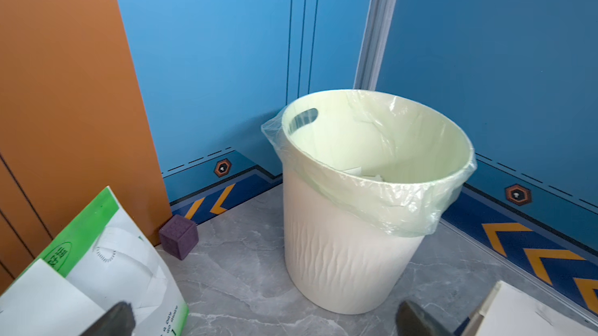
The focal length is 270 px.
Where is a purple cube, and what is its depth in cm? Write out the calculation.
Position in the image: (179, 236)
Edges: (165, 223), (193, 248)
Apparent size = sqrt((193 - 165)^2 + (248 - 223)^2) = 38 px
True size ≈ 7.5 cm
Depth = focal length * true size / apparent size = 270 * 7.5 / 38 = 53.3 cm
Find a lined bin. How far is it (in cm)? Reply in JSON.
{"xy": [348, 244], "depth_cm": 37.1}
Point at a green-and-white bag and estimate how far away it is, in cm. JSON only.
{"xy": [147, 327], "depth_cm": 36.3}
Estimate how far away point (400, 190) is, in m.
0.294
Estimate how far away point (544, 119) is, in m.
0.510
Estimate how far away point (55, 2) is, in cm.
34.3
